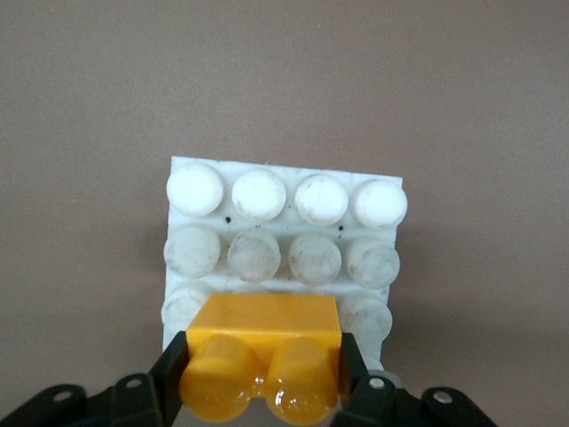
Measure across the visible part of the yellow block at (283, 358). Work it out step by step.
Actual size ≈ 5.8 cm
Edge pixels: (191, 355), (338, 361)
Apparent size = √((338 − 191)² + (361 − 355)²) = 147 px
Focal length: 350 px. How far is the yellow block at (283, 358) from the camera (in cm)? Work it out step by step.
Distance from the camera = focal length × actual size ÷ apparent size = 350 × 5.8 ÷ 147 = 13.8 cm
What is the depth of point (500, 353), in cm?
22.2
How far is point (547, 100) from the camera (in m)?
0.204
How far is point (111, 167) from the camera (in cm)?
18.7
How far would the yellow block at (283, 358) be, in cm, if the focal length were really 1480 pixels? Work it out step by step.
Distance from the camera = focal length × actual size ÷ apparent size = 1480 × 5.8 ÷ 147 = 58.4 cm
